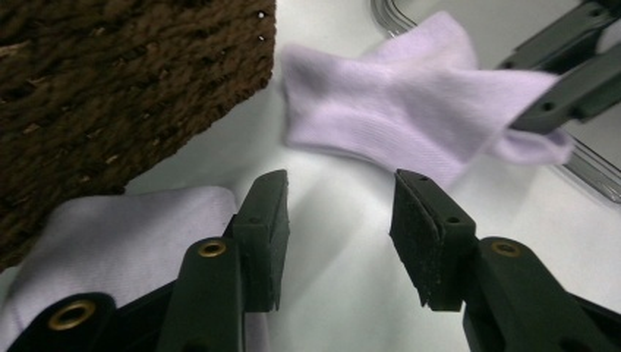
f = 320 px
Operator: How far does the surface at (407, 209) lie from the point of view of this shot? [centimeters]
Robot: About 8.3 cm.
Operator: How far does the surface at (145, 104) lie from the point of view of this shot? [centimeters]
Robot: About 10.1 cm.
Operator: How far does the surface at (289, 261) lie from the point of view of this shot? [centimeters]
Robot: About 11.9 cm.
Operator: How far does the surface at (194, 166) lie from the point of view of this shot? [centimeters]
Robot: About 12.9 cm.
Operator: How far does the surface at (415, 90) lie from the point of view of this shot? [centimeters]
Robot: About 11.7 cm.
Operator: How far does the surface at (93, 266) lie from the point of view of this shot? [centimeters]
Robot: About 8.9 cm.
